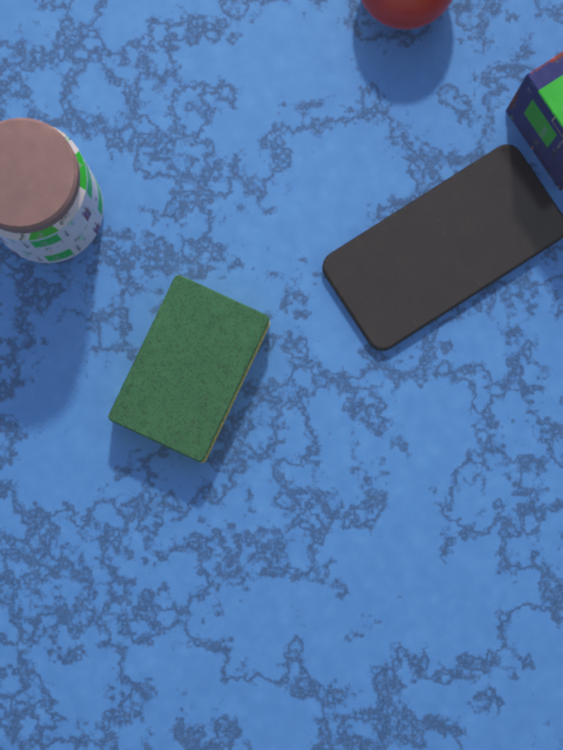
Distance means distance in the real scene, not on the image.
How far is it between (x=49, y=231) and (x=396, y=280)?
23.9 centimetres

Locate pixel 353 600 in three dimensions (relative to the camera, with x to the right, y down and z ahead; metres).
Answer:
(0.049, 0.153, 0.910)

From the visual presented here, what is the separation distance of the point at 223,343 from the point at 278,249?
8.3 cm

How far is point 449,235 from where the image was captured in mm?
925

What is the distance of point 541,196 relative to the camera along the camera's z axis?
927mm

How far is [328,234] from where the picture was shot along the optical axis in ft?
3.06

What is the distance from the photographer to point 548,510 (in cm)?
91.6

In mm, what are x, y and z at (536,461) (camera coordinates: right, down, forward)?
(175, 59, 919)

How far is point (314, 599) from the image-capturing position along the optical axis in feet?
2.99

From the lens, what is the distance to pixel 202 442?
0.89 meters

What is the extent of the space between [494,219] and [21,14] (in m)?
0.36

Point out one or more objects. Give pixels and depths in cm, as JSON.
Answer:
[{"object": "jar", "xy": [45, 192], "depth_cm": 82.7}, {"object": "phone", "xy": [444, 247], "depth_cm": 92.4}]

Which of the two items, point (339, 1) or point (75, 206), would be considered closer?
point (75, 206)

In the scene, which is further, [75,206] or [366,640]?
[366,640]

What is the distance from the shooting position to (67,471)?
0.92 metres

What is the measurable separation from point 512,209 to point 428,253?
0.07 meters

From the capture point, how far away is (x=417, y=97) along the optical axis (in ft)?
3.09
